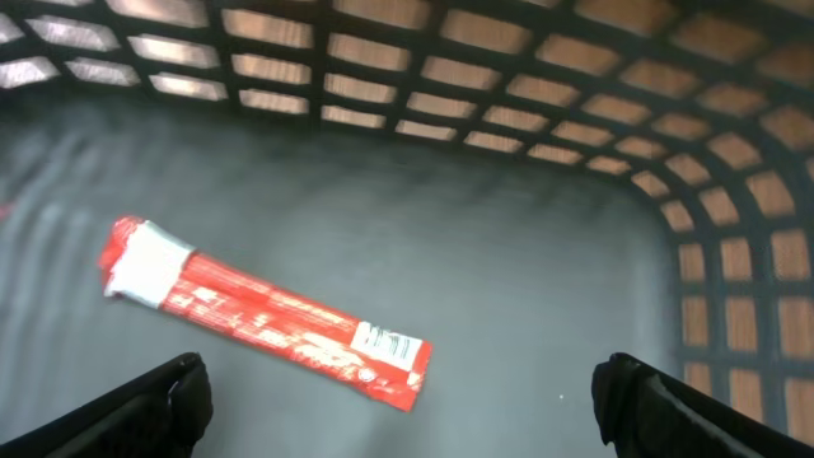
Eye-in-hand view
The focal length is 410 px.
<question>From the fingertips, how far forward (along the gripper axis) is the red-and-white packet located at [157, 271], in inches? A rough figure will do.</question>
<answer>3 inches.</answer>
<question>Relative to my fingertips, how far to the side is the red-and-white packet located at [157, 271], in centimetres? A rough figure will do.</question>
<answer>11 centimetres left.</answer>
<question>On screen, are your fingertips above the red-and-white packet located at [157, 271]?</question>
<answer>No.</answer>
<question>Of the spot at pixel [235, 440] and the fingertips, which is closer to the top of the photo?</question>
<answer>The fingertips.</answer>
